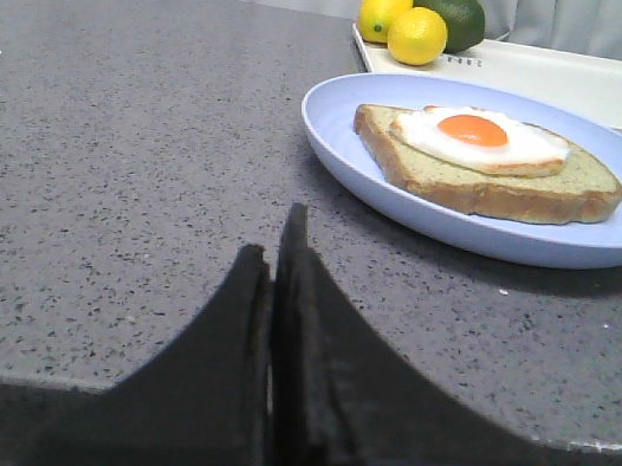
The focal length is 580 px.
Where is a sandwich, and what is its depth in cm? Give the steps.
Position in the image: (484, 161)
Endpoints: (362, 143), (621, 184)
Span in pixels = sqrt((621 - 362)^2 + (184 - 143)^2) = 262 px
Actual span: about 15.2 cm
Distance = focal length * actual span / span in pixels = 580 * 15.2 / 262 = 33.6 cm
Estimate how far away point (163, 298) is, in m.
0.225
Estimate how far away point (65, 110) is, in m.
0.368
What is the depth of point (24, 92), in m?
0.383
